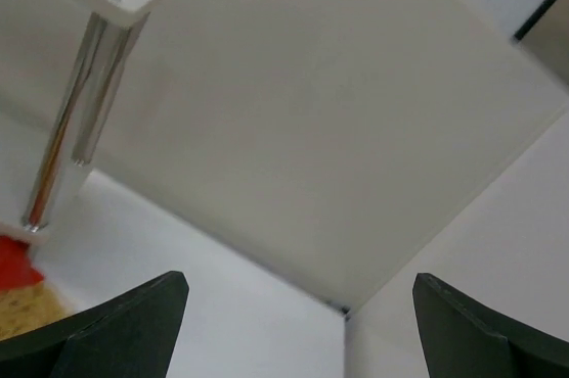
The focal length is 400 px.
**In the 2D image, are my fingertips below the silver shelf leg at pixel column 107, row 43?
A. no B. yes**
B

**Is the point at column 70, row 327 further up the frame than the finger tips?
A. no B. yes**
A

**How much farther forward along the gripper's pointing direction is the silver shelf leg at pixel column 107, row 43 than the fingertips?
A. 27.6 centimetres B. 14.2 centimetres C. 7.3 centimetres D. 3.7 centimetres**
A

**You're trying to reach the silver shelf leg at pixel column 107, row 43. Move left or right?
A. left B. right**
A

